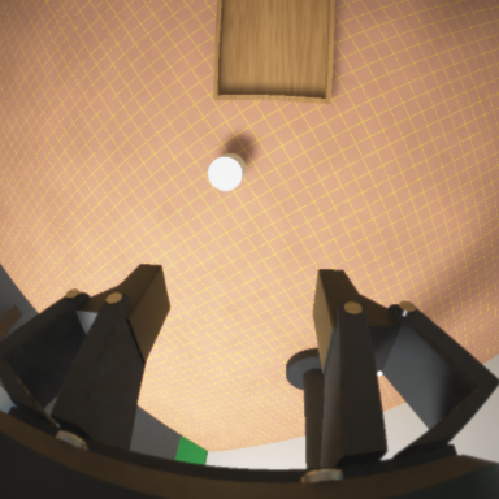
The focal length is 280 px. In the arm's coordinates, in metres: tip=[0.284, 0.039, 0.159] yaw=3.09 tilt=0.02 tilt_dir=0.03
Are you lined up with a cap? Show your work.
Cap: pixel (226, 172)
Going straight down, the gripper lands at: (266, 170)
Offset right in the picture ≈ -0.036 m
Offset up in the picture ≈ 0.004 m
Picture right, in the arm's axes = (cos(yaw), sin(yaw)) = (cos(3.09), sin(3.09)) = (-0.999, 0.052)
Picture up, in the arm's axes = (-sin(yaw), cos(yaw)) = (-0.052, -0.999)
Move = offset right × picture right + offset up × picture up = -0.036 × (-0.999, 0.052) + 0.004 × (-0.052, -0.999) = (0.036, -0.006) m
Goal = tip + move = (0.284, 0.039) + (0.036, -0.006) = (0.320, 0.033) m
Length of the move = √(0.036² + (-0.006)²) = 0.036 m
Lined up (within 0.02 m)? 0.036 ≥ 0.02, so no
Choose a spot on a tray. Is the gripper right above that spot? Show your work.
Tray: pixel (274, 51)
Going straight down, the gripper lands at: (266, 170)
Offset right in the picture ≈ 0.006 m
Offset up in the picture ≈ 0.122 m
Picture right, in the arm's axes = (cos(yaw), sin(yaw)) = (cos(3.09), sin(3.09)) = (-0.999, 0.052)
Picture up, in the arm's axes = (-sin(yaw), cos(yaw)) = (-0.052, -0.999)
Move = offset right × picture right + offset up × picture up = 0.006 × (-0.999, 0.052) + 0.122 × (-0.052, -0.999) = (-0.012, -0.122) m
Goal = tip + move = (0.284, 0.039) + (-0.012, -0.122) = (0.272, -0.083) m
Length of the move = √((-0.012)² + (-0.122)²) = 0.123 m
Lined up (within 0.02 m)? 0.123 ≥ 0.02, so no
